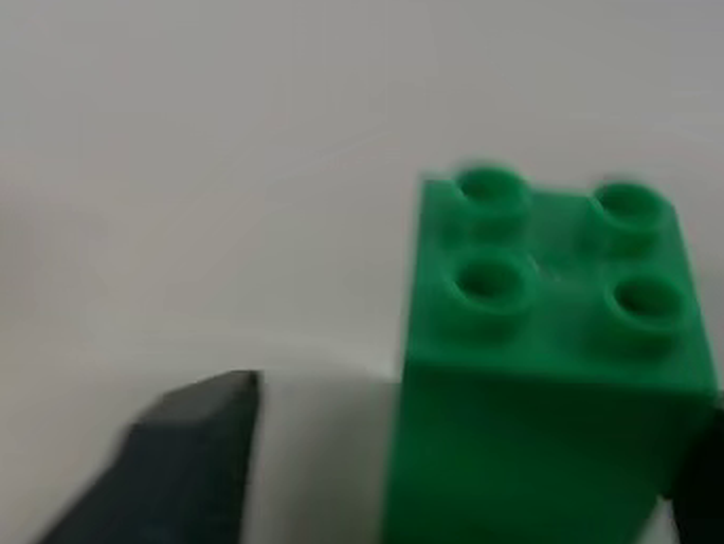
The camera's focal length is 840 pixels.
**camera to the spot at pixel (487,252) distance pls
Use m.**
The spot at pixel (487,252) sits about 0.086m away.

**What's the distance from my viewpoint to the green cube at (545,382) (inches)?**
It's about 3.1in away.

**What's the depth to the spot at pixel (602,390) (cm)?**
The spot at pixel (602,390) sits about 8.0cm away.

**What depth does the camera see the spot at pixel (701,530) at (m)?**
It's roughly 0.085m from the lens.

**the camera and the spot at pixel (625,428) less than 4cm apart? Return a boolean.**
false

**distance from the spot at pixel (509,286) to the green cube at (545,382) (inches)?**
Approximately 0.4in.

